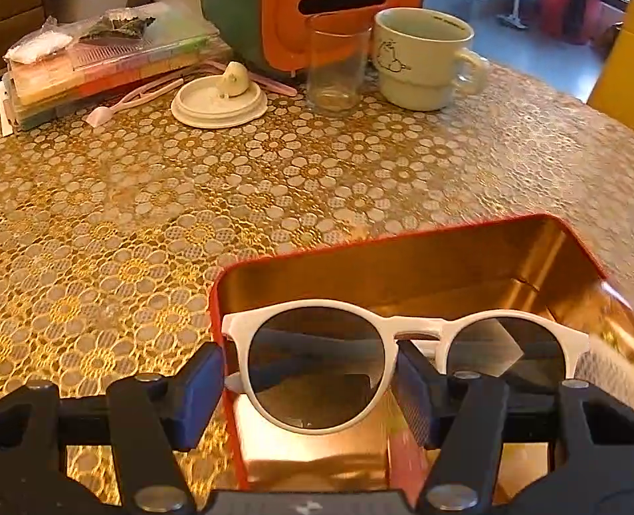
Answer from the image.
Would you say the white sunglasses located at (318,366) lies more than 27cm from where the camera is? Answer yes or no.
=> No.
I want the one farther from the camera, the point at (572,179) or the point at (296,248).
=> That would be the point at (572,179).
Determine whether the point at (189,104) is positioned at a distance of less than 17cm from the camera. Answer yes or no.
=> No.
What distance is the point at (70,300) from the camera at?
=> About 27.0cm from the camera.
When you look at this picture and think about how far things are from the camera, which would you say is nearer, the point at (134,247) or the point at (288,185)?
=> Going with the point at (134,247).
